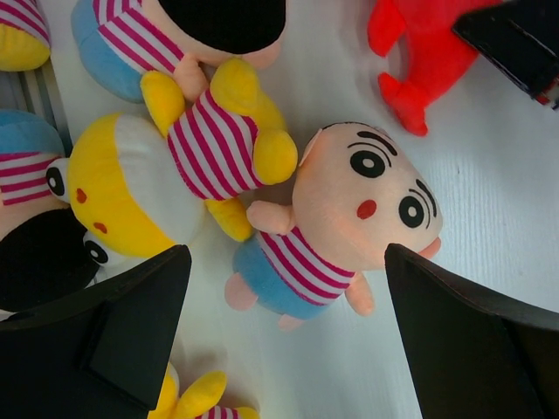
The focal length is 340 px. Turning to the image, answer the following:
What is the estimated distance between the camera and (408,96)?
0.895ft

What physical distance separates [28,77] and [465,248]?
44.3cm

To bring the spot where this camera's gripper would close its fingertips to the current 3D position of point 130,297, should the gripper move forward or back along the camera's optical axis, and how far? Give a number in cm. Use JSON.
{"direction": "back", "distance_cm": 5.3}

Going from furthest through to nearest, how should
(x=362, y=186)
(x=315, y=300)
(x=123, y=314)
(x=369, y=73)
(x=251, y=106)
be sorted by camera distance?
(x=369, y=73) > (x=315, y=300) > (x=251, y=106) > (x=362, y=186) > (x=123, y=314)

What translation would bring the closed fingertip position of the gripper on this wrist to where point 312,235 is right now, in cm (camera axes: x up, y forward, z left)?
(0.1, 9.4, -1.9)

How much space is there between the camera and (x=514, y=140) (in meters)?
0.301

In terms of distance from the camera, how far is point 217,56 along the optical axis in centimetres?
25.1

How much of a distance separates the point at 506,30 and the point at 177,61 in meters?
0.231

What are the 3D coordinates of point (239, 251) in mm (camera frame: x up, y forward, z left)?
(-35, 284, 37)

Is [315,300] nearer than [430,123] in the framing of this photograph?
Yes

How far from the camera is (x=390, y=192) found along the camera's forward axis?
0.742ft

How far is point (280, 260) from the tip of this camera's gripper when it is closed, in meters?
0.113

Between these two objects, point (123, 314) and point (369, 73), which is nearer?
point (123, 314)

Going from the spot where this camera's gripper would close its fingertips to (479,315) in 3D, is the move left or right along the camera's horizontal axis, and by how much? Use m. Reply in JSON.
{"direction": "right", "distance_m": 0.043}

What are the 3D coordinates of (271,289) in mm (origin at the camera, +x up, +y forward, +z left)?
(-61, 264, 10)

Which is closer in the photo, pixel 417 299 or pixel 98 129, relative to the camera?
pixel 417 299

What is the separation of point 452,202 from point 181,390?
327mm

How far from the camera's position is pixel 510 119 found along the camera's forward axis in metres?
0.299

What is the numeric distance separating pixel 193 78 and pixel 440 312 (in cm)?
24.2

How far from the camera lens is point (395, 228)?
0.228 m

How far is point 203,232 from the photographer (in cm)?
32.5

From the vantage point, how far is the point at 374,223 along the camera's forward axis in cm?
22.4

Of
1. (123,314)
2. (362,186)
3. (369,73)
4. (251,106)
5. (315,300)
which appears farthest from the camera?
(369,73)

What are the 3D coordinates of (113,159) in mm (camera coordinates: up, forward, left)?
(36, 238, 119)

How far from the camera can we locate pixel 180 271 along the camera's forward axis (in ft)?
0.457

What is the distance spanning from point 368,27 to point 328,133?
0.103 meters
